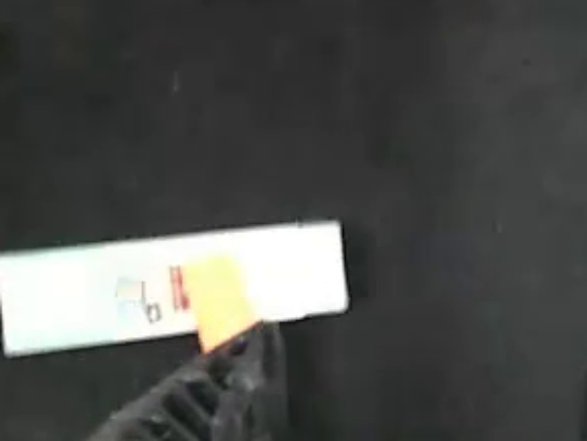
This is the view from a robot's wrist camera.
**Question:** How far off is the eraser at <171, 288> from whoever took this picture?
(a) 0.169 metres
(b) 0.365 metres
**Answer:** a

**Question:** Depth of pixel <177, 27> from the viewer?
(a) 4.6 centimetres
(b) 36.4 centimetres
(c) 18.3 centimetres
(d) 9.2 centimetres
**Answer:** c

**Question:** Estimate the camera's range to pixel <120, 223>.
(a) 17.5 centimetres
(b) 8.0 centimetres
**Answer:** a

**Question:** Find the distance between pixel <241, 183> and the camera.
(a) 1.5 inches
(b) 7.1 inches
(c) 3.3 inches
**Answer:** b

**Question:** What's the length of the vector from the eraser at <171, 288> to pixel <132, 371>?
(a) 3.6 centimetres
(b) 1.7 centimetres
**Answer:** b

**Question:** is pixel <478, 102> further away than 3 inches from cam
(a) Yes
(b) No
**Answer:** a

